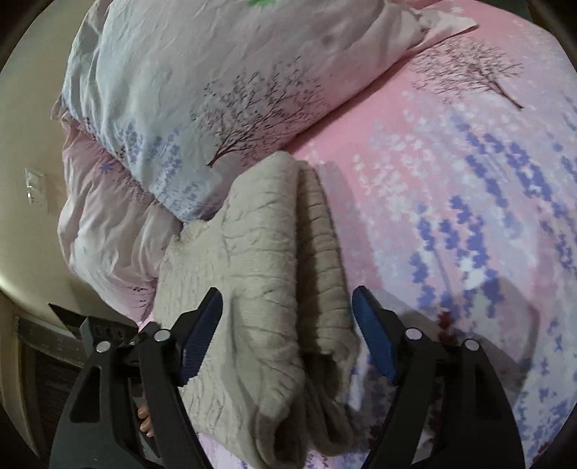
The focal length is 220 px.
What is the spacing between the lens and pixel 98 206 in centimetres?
26.9

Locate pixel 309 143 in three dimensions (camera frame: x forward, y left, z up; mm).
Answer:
(201, -21, 89)

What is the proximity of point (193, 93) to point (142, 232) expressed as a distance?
0.269 metres

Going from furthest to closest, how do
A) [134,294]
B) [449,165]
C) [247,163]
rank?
[134,294]
[247,163]
[449,165]

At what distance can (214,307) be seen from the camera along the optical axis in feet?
0.336

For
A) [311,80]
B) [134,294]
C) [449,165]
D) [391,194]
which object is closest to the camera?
[449,165]

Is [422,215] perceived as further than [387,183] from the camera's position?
No

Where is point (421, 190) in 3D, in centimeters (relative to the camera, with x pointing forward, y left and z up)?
(11.0, -7.7, 2.6)

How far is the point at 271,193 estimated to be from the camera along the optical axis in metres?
0.134

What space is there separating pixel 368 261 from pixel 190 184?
0.703 ft

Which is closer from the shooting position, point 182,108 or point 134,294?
point 182,108

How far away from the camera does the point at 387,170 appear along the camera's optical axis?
130 mm

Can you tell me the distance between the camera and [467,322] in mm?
71

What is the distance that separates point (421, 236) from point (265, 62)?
16.6 cm

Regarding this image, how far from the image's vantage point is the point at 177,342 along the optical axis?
0.070 m

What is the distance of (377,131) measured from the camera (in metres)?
0.145

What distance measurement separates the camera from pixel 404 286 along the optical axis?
0.102 m

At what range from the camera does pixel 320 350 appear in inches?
4.06

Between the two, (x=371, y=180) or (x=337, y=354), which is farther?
(x=371, y=180)

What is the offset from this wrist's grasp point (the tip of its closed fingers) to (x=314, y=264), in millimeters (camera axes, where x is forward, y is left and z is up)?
(1, -15, 20)

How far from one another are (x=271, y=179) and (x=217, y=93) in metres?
0.099

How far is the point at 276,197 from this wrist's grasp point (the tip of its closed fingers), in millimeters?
60

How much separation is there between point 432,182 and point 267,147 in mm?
158

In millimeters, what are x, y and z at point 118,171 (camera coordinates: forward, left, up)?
(274, 279, 106)

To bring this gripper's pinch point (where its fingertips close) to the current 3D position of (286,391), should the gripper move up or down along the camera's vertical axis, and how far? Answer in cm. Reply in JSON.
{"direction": "down", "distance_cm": 3.5}

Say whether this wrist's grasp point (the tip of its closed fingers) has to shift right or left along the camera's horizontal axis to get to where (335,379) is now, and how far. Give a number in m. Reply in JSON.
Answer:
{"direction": "right", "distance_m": 0.026}

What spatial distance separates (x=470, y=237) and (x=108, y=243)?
1.549ft
